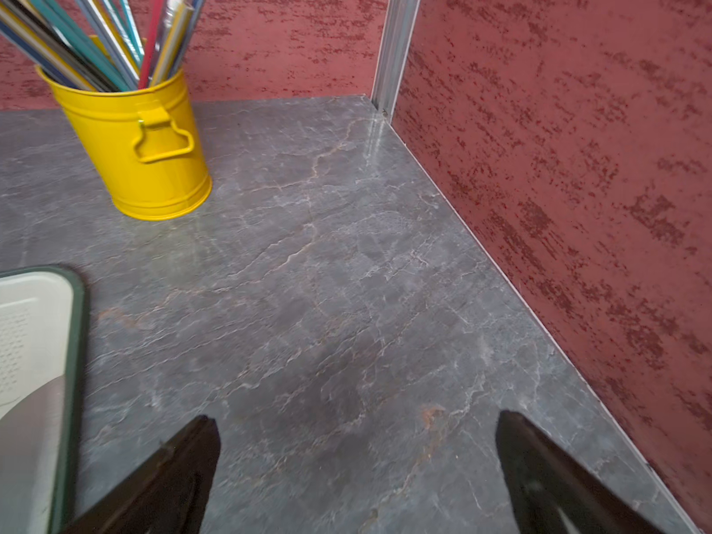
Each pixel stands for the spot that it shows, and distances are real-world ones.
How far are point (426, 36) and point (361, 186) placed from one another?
217mm

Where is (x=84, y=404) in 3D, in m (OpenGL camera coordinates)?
(-0.183, -0.086, -0.201)

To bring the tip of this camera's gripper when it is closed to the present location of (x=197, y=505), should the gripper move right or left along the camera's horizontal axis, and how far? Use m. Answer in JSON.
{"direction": "left", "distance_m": 0.045}

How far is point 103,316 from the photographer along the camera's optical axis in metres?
0.24

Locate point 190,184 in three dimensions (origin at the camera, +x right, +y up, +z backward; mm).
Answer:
(-164, 76, -295)

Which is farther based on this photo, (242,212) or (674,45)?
(242,212)

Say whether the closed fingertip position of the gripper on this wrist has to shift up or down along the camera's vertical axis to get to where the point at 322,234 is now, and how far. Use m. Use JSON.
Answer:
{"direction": "up", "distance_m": 0.082}

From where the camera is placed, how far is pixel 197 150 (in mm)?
289

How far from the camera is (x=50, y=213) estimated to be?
0.29 metres

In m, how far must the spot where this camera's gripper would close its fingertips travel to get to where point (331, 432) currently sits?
0.14

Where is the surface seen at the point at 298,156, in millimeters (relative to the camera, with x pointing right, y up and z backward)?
(-76, 137, -398)

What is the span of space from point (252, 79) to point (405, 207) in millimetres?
303

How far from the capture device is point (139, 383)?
21.5 centimetres

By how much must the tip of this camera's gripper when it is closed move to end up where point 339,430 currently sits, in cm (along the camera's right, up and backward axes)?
(-1.2, -6.1, -12.3)

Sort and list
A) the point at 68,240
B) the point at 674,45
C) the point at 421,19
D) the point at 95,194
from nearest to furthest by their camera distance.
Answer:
the point at 674,45 < the point at 68,240 < the point at 95,194 < the point at 421,19

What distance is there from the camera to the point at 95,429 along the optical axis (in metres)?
0.19

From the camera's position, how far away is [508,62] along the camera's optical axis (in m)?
0.32

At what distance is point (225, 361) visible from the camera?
0.766 feet

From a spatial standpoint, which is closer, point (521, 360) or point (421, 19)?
point (521, 360)

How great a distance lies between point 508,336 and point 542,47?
25.7cm

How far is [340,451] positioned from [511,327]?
0.635ft

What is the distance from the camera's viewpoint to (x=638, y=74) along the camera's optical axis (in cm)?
22.7

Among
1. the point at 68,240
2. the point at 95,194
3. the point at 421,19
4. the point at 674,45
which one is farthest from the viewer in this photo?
the point at 421,19

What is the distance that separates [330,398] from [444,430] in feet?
0.30

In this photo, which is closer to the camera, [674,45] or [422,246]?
[674,45]

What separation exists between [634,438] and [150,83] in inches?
20.27

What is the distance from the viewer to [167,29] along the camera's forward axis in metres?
0.21
